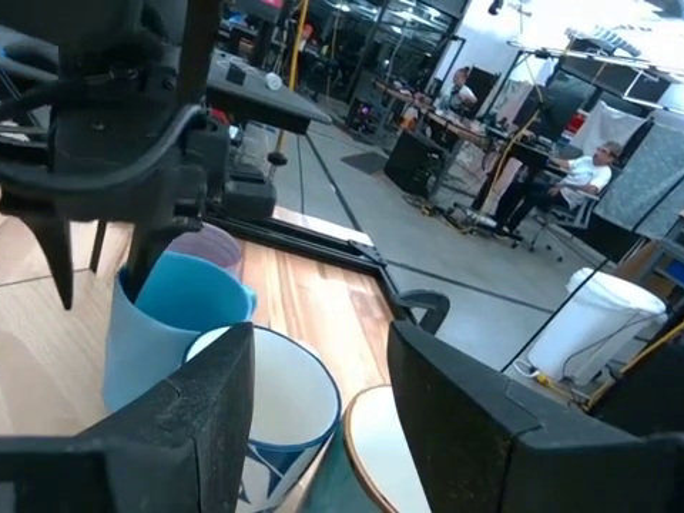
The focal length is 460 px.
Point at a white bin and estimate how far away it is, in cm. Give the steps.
Position in the image: (614, 308)
Endpoints: (549, 377), (639, 287)
Apparent size = √((639 - 549)² + (377 - 287)²) = 127 px
Real size ≈ 67.1 cm
Distance = focal length · real size / apparent size = 460 · 67.1 / 127 = 243.0 cm
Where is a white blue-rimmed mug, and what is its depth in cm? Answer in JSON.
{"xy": [297, 394], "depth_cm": 24.7}
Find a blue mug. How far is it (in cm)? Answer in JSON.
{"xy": [195, 299], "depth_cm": 34.2}
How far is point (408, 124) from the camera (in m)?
5.182
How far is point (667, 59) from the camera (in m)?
4.350
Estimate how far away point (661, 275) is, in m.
3.567
